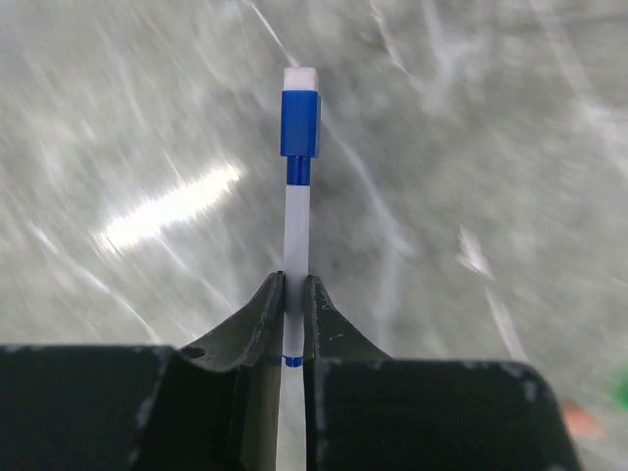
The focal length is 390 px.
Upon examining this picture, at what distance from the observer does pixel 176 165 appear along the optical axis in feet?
0.540

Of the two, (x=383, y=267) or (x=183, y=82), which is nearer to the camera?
(x=183, y=82)

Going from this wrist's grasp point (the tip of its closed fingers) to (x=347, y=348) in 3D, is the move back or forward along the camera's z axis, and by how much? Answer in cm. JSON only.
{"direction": "back", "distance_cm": 7.0}

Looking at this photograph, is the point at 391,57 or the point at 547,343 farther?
the point at 547,343

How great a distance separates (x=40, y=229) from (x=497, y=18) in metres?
0.220

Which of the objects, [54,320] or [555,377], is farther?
[555,377]

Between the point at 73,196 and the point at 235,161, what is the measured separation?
0.231ft

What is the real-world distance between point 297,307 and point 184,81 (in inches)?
4.34

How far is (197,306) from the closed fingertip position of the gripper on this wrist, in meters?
0.057

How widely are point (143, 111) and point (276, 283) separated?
0.094 m

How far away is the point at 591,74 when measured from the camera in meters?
0.178

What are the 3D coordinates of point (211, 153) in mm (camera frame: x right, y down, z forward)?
(-44, -36, 165)

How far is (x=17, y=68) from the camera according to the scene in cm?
15.0

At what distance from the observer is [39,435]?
0.030 m

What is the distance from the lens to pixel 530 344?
20.4 cm

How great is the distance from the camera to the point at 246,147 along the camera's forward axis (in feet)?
0.547

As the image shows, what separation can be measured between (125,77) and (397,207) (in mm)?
130

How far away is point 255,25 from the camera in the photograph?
0.516 feet

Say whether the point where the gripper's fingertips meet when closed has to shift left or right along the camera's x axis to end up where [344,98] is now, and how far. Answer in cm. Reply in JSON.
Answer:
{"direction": "right", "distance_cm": 2.0}

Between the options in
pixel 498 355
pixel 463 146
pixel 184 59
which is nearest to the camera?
pixel 184 59

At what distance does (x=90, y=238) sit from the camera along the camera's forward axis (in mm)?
166

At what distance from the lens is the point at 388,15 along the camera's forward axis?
6.39 inches

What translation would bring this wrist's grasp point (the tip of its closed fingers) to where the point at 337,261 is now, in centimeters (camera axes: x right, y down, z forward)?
(1.7, -0.7, 3.2)

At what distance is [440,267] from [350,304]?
4.8 cm

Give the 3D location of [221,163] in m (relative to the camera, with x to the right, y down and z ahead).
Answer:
(-0.040, -0.032, 0.167)

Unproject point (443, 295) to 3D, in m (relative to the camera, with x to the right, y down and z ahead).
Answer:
(0.065, 0.029, 0.192)

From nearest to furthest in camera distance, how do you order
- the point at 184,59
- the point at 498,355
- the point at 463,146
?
1. the point at 184,59
2. the point at 463,146
3. the point at 498,355
